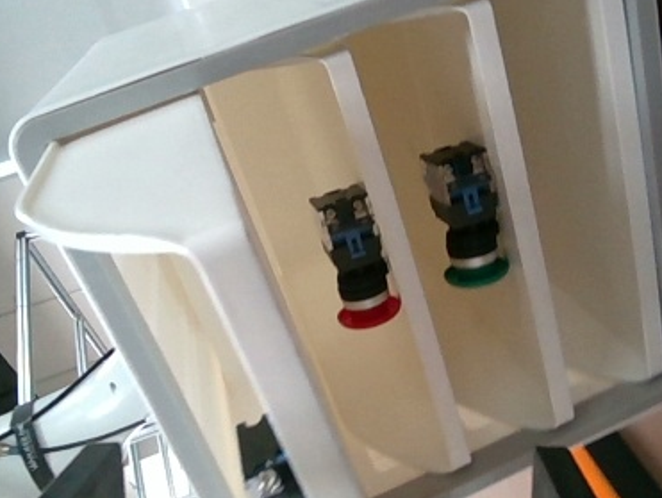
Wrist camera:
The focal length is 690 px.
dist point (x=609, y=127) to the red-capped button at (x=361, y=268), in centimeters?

15.5 centimeters

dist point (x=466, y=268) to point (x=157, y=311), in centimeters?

16.9 centimeters

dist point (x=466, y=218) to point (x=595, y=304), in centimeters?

13.4 centimeters

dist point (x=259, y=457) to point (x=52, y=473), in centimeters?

54.3 centimeters

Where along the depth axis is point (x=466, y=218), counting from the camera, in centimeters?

37.5 centimeters

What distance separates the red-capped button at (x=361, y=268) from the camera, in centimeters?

39.3 centimeters

